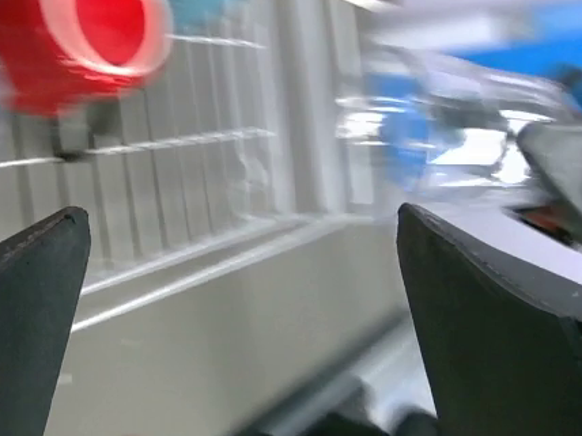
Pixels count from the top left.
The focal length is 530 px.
Q1. Is the gripper pointing at the red mug at column 76, row 26 tightly enough, meaning within 4 cm?
(1) No
(2) Yes
A1. 1

Q2. In the approach direction, what's the distance between the fingertips and the red mug at column 76, row 26?
(1) 13.8 cm
(2) 29.7 cm
(3) 63.8 cm
(4) 137.2 cm
A2. 1

